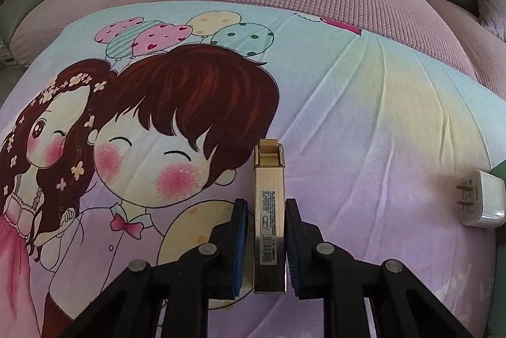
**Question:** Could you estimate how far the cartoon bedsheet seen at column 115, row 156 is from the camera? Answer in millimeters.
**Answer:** 134 mm or so.

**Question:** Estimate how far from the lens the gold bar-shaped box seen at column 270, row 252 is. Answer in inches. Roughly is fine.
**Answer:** Looks like 4 in.

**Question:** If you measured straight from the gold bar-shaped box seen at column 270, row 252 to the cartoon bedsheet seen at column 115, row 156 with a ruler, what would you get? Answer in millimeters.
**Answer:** About 119 mm, straight-line.

